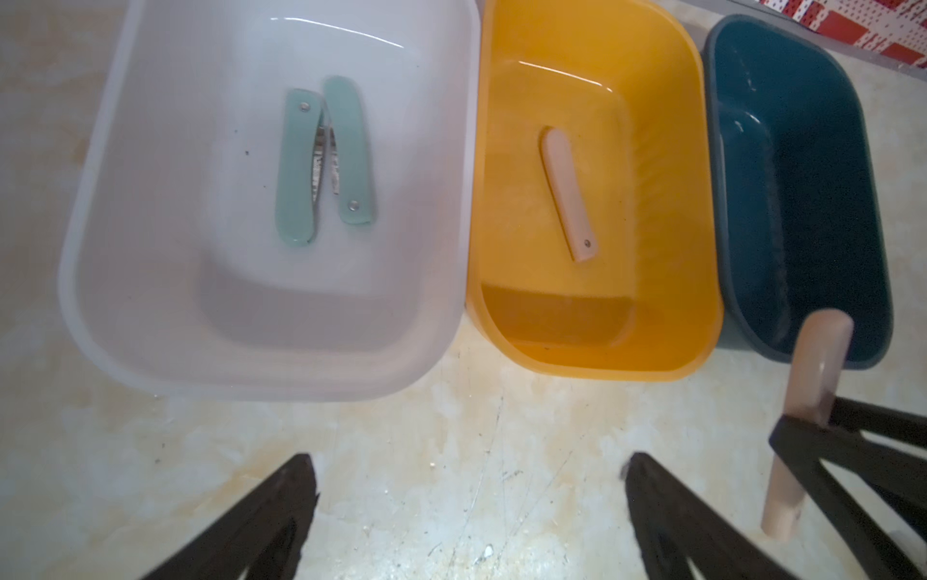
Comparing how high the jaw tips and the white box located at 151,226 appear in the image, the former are lower.
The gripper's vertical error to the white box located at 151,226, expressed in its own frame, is 4 cm up.
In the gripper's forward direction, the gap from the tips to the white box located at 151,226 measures 9 cm.
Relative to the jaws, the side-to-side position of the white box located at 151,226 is 15 cm left.
